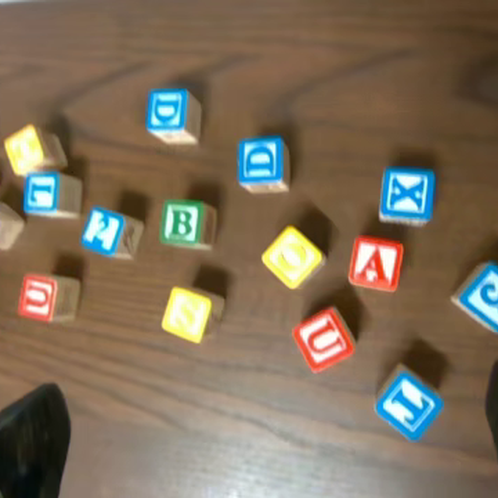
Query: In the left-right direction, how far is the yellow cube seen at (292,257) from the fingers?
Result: 0.7 inches to the right.
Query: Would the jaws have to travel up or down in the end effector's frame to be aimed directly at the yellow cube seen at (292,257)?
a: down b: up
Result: a
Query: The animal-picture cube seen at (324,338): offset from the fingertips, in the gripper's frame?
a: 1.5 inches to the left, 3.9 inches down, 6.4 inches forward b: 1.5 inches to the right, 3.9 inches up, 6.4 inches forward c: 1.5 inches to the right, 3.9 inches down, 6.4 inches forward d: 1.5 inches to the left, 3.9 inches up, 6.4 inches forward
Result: c
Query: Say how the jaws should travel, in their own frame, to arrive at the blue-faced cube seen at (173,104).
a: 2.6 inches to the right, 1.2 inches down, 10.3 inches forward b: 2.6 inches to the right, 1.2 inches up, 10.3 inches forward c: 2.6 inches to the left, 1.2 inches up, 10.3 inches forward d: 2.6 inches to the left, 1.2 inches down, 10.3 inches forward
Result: c
